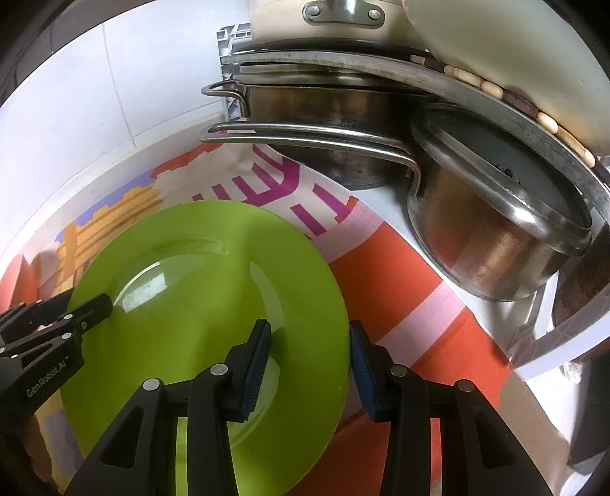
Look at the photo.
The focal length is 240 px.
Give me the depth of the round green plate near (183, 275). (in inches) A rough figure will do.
6 in.
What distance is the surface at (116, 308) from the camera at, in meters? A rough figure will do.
0.13 m.
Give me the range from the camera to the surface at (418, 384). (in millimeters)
65 mm.
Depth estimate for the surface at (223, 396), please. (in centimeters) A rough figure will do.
6 cm.
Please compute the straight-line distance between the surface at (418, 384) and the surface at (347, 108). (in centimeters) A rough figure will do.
17 cm.
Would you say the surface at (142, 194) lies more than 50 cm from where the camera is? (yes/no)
No.
